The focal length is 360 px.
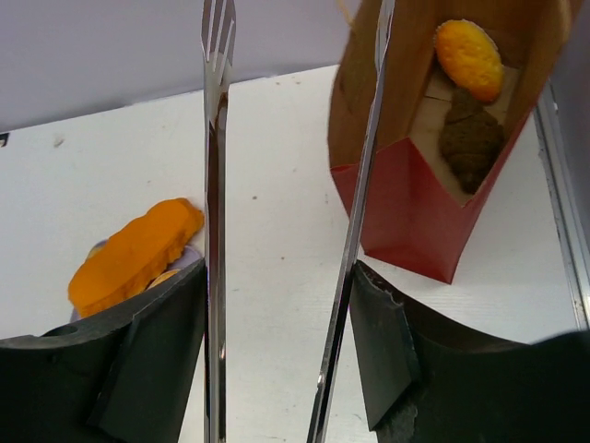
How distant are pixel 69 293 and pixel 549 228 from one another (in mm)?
644

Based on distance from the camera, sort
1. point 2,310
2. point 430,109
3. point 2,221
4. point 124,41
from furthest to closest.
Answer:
point 2,221 → point 2,310 → point 124,41 → point 430,109

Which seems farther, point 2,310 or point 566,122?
point 2,310

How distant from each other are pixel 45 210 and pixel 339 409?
2.091 feet

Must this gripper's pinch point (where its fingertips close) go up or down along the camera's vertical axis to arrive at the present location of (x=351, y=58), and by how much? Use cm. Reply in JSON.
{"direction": "up", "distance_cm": 13.8}

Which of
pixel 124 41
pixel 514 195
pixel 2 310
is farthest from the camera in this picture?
pixel 2 310

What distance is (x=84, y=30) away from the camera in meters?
0.533

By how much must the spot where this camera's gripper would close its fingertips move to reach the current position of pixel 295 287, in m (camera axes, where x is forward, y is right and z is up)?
(0.347, 0.006, -0.066)

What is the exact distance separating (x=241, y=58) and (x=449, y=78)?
320 millimetres

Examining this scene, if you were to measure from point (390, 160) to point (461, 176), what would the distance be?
0.843 feet

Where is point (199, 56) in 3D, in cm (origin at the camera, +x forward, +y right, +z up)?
(57.8, -15.4, 27.4)

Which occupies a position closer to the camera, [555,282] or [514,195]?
[555,282]

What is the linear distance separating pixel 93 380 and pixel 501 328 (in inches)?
17.75

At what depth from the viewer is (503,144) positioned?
0.411m

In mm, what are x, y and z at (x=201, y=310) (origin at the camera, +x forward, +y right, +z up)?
(131, -34, -30)

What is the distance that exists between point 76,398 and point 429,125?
1.688ft

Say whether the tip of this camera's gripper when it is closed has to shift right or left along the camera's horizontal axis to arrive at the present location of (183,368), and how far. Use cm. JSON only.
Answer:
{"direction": "left", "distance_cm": 2.8}

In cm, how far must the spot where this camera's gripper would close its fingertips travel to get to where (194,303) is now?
3.9

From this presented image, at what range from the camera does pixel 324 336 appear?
467mm

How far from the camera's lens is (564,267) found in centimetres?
41.2

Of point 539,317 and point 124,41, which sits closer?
point 539,317

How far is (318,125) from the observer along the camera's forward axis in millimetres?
558

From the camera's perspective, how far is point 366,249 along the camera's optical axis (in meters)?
0.454

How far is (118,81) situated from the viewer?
0.639 m

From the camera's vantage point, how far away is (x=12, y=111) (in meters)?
0.731

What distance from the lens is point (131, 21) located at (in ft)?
1.687

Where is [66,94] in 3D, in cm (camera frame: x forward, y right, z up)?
(67.6, -43.3, 25.1)
